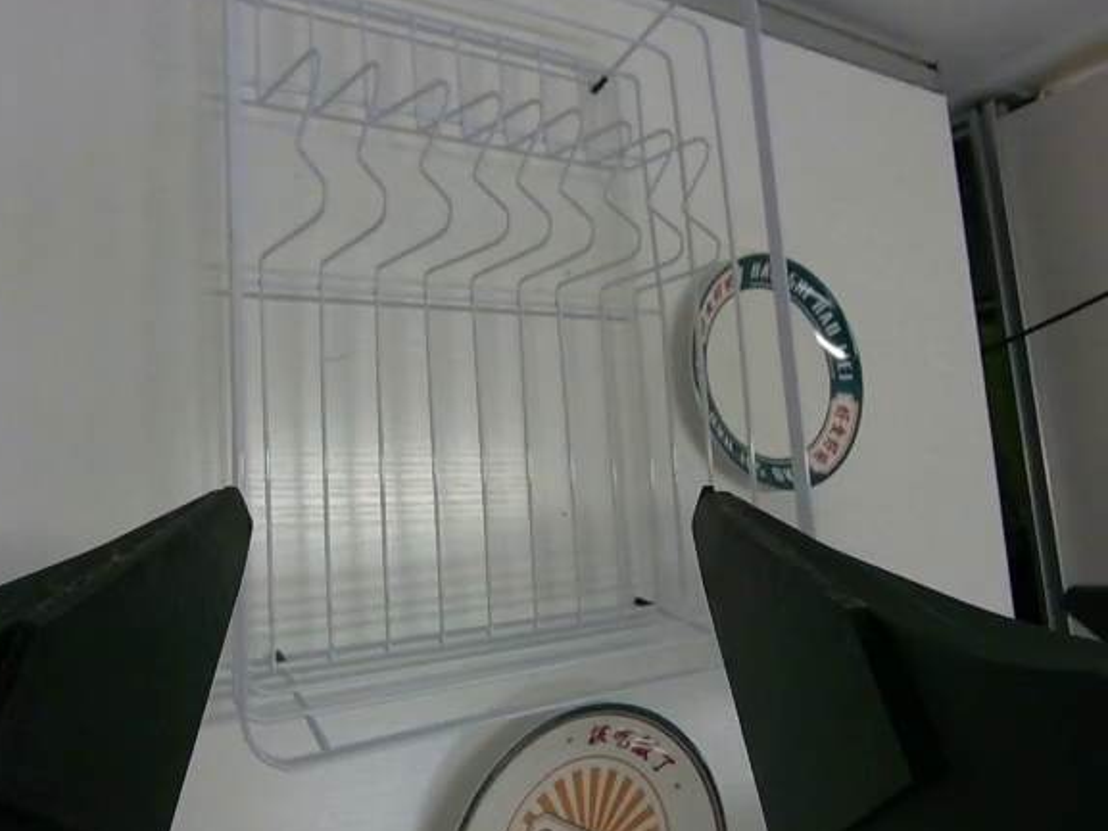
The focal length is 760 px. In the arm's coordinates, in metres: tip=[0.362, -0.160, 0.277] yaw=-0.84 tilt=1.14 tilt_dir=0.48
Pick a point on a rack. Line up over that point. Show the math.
Rack: at (239, 240)
Spot straight below the gripper: (233, 549)
Gap right in the image ≈ -0.008 m
Gap up in the image ≈ 0.163 m
Image right, in the arm's axes = (cos(yaw), sin(yaw)) = (cos(-0.84), sin(-0.84)) = (0.667, -0.745)
Image up, in the arm's axes = (-sin(yaw), cos(yaw)) = (0.745, 0.667)
Move = gap right × image right + gap up × image up = -0.008 × (0.667, -0.745) + 0.163 × (0.745, 0.667) = (0.116, 0.115) m
New position = tip + move = (0.362, -0.160) + (0.116, 0.115) = (0.478, -0.045) m
Distance to move = √(0.116² + 0.115²) = 0.163 m
Lined up already (within 0.02 m)? 0.163 ≥ 0.02, so no
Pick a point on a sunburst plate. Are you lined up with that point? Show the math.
Sunburst plate: at (590, 805)
Spot straight below the gripper: (233, 549)
Gap right in the image ≈ 0.217 m
Gap up in the image ≈ -0.154 m
Image right, in the arm's axes = (cos(yaw), sin(yaw)) = (cos(-0.84), sin(-0.84)) = (0.667, -0.745)
Image up, in the arm's axes = (-sin(yaw), cos(yaw)) = (0.745, 0.667)
Move = gap right × image right + gap up × image up = 0.217 × (0.667, -0.745) + (-0.154) × (0.745, 0.667) = (0.030, -0.264) m
New position = tip + move = (0.362, -0.160) + (0.030, -0.264) = (0.392, -0.424) m
Distance to move = √(0.030² + (-0.264)²) = 0.266 m
Lined up (within 0.02 m)? 0.266 ≥ 0.02, so no
